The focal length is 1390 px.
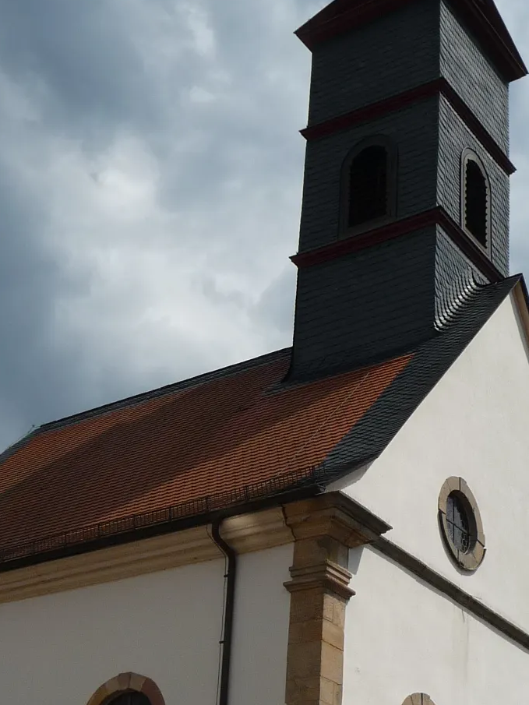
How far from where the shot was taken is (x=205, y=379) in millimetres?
24144

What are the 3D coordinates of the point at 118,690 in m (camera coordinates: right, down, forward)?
(-1.75, 4.04, 16.34)

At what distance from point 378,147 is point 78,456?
23.3 feet

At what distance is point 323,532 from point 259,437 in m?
4.11

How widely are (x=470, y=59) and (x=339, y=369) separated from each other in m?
6.86

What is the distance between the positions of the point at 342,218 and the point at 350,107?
2.38 metres

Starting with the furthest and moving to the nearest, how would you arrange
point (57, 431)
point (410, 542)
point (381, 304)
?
point (57, 431) → point (381, 304) → point (410, 542)

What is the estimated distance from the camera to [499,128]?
82.9 ft

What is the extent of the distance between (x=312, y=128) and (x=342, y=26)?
84.3 inches

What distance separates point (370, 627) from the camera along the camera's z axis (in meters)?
15.6

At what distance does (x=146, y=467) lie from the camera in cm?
2035

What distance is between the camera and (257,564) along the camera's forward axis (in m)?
15.8

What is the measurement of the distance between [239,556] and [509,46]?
13234 millimetres

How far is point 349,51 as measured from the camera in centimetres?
2489

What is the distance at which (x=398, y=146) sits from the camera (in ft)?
75.1

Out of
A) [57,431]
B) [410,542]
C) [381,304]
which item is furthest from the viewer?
[57,431]

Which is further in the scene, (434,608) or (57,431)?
(57,431)

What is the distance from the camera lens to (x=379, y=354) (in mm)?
20736

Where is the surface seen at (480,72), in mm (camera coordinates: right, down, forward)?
(3793, -4875, 24989)

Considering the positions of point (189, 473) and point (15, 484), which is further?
point (15, 484)

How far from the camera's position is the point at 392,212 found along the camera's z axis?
22098 millimetres

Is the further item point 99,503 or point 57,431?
point 57,431

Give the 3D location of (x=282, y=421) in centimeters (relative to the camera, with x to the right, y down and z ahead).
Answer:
(25, 96, 1944)
